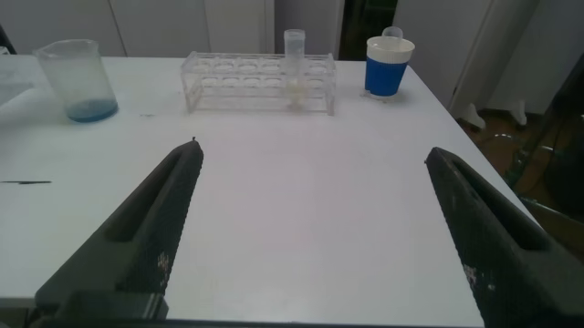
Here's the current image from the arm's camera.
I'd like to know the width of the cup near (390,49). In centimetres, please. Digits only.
6.4

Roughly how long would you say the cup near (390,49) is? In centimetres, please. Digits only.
10.0

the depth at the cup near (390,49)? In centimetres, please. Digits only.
48.7

